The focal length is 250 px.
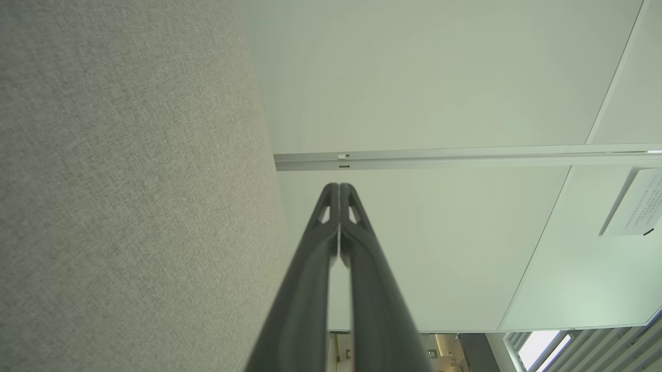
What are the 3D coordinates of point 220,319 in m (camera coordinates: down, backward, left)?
(0.153, -0.264, 0.119)

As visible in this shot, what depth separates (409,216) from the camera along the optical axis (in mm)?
911

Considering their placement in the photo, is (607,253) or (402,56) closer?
(402,56)

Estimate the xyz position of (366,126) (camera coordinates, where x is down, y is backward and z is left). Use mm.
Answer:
(-152, -753, -108)

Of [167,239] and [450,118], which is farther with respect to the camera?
[450,118]

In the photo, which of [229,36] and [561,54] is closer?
[229,36]

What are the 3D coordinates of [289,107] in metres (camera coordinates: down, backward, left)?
(-0.207, -0.740, 0.123)

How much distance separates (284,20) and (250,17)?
0.280 ft

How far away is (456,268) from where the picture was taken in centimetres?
100.3

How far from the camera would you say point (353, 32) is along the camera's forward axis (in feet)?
2.063

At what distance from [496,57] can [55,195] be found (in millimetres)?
816

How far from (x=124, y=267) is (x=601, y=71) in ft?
3.287

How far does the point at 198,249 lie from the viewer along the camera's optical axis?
0.762ft

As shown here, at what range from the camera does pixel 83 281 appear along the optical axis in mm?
136

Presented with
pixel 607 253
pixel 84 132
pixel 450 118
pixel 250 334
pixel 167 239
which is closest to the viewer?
pixel 84 132

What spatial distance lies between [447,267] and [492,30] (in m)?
0.839

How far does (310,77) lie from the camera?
69.3 cm

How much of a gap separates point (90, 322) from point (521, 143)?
942 mm

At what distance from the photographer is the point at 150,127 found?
0.591 ft

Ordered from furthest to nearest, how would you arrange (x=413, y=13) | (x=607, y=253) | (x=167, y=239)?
(x=607, y=253) > (x=413, y=13) > (x=167, y=239)

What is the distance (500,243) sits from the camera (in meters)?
0.916

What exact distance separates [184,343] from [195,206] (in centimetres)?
12.0

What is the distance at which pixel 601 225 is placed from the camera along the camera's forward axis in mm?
819
